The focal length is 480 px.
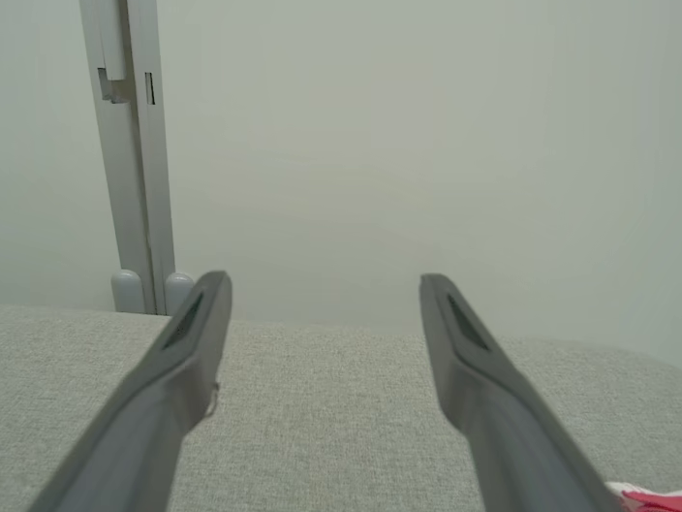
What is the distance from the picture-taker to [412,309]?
693 millimetres

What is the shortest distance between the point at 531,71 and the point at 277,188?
0.32 meters

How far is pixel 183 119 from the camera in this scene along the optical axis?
0.55 m

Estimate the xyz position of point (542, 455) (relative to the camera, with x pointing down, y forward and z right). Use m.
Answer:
(0.027, 0.067, 0.027)

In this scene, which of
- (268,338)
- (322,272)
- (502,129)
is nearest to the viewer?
(268,338)

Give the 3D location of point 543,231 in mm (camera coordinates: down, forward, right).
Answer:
(-32, 647, 265)

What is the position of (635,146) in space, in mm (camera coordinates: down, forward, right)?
(-133, 601, 358)

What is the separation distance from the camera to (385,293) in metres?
0.68

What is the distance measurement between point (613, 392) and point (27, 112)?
0.64 meters

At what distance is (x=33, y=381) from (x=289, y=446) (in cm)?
16.2

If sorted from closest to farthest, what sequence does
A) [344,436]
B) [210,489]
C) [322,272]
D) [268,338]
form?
[210,489] → [344,436] → [268,338] → [322,272]

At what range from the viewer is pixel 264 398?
294mm

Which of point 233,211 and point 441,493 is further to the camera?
point 233,211

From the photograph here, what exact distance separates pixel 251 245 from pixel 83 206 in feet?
0.72

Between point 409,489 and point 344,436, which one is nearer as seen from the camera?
point 409,489

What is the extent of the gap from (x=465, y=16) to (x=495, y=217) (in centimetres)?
24.8

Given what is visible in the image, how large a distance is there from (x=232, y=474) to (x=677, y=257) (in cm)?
68.5

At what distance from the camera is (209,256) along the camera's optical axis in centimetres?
63.6

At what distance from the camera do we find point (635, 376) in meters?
0.37

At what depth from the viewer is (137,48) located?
1.667 feet

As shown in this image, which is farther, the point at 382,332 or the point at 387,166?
the point at 387,166

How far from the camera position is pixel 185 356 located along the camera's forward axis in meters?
0.08

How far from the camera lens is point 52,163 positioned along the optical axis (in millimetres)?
560
